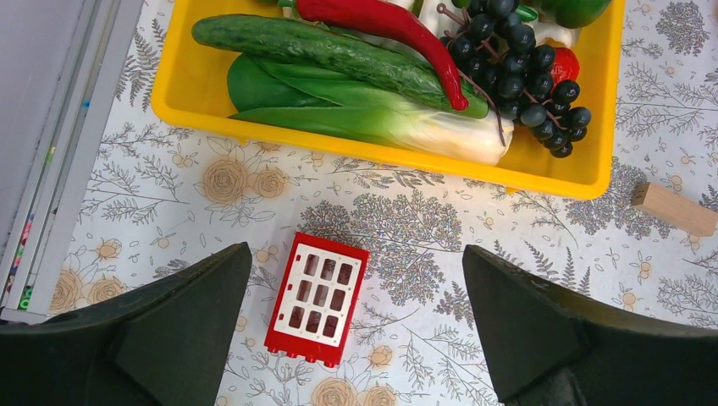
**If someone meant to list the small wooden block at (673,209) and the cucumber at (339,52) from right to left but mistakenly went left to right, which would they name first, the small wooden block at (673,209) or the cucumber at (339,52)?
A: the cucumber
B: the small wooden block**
A: the cucumber

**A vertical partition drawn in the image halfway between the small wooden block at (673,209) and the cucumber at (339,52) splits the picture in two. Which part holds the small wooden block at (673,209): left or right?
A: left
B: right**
B: right

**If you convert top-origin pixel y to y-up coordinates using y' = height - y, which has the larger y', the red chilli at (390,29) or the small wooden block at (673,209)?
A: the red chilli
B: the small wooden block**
A: the red chilli

